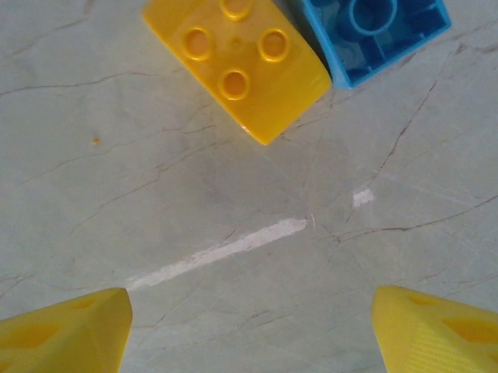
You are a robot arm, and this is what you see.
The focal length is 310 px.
(1) How much approach distance remains between the fingertips and the light blue brick at pixel (373,35) (cm)? Reply in plain English.
Solution: The axial distance from the jaws to the light blue brick at pixel (373,35) is 3.0 cm.
(2) How far must the end effector travel sideways and vertically to aim directly at the light blue brick at pixel (373,35) (cm)? Reply in plain English.
Solution: You point straight at the light blue brick at pixel (373,35) after moving 3.5 cm to the right and 7.3 cm up.
